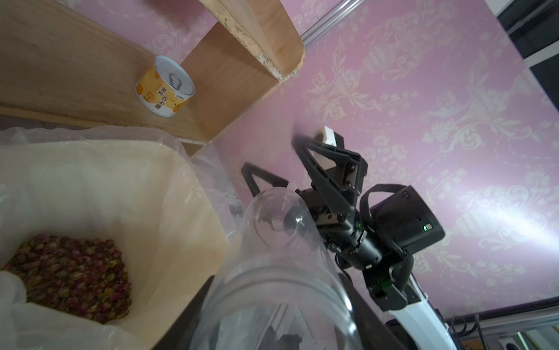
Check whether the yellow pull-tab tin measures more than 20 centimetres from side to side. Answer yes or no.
No
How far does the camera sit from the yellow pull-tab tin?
32.5 centimetres
